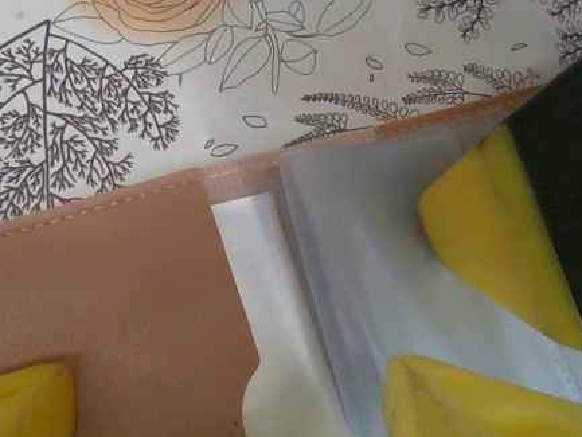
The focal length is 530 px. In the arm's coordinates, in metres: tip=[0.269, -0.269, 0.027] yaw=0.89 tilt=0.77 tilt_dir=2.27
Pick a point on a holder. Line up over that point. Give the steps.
Holder: pixel (121, 315)
Where the gripper would land: (219, 383)
Gap right in the image ≈ -0.020 m
Gap up in the image ≈ 0.013 m
Image right, in the arm's axes = (cos(yaw), sin(yaw)) = (cos(0.89), sin(0.89)) = (0.629, 0.777)
Image up, in the arm's axes = (-sin(yaw), cos(yaw)) = (-0.777, 0.629)
Move = gap right × image right + gap up × image up = -0.020 × (0.629, 0.777) + 0.013 × (-0.777, 0.629) = (-0.023, -0.007) m
Goal = tip + move = (0.269, -0.269) + (-0.023, -0.007) = (0.246, -0.276) m
Length of the move = √((-0.023)² + (-0.007)²) = 0.024 m
Lined up before the move (within 0.02 m)? 0.024 ≥ 0.02, so no
